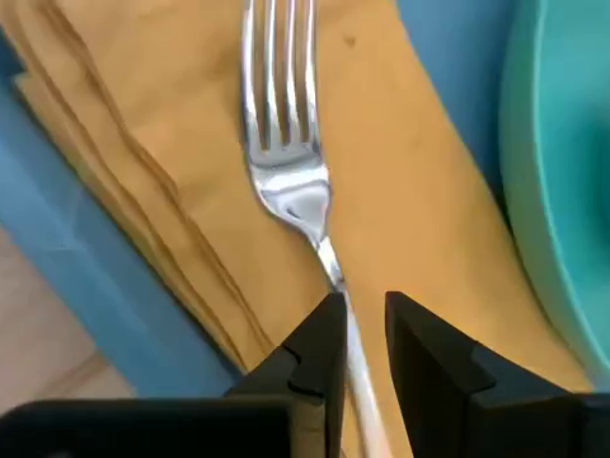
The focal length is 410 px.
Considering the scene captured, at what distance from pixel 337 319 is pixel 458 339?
25 mm

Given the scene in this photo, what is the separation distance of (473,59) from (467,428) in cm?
16.8

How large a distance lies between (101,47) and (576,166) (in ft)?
0.672

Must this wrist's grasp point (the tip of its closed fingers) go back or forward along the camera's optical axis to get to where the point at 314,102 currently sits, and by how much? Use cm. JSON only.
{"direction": "forward", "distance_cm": 2.2}

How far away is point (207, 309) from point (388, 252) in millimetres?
68

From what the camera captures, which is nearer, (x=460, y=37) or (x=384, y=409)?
(x=384, y=409)

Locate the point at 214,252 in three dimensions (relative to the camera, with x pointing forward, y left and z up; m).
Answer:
(0.116, 0.025, -0.007)

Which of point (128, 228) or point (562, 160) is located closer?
point (128, 228)

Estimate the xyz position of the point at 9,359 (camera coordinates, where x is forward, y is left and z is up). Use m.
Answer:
(0.102, 0.072, -0.032)

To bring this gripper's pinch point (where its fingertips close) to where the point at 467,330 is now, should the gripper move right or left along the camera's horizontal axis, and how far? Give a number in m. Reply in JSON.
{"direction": "right", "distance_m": 0.050}

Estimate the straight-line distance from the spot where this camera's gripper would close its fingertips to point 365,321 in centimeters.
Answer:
3.5

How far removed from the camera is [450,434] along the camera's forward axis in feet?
0.209

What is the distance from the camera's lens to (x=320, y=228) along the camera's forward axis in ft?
0.428

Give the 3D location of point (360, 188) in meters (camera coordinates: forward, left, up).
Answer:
(0.146, -0.020, 0.014)

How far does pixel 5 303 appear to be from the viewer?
0.102 metres

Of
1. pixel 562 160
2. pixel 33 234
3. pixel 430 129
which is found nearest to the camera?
pixel 33 234

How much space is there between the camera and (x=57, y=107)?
3.97 inches

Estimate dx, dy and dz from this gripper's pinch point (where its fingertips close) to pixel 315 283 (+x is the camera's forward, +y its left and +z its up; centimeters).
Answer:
(2.3, 1.2, 0.3)

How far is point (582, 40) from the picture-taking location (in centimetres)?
20.1

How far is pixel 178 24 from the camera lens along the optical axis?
115mm

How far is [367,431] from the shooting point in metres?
0.133

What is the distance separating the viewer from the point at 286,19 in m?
0.130

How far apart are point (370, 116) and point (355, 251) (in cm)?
5.0

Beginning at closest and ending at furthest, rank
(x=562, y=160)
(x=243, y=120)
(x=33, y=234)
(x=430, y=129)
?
(x=33, y=234) < (x=243, y=120) < (x=430, y=129) < (x=562, y=160)

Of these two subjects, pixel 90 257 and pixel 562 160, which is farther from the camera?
pixel 562 160

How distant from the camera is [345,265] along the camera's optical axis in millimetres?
139

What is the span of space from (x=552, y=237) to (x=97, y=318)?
0.496 feet
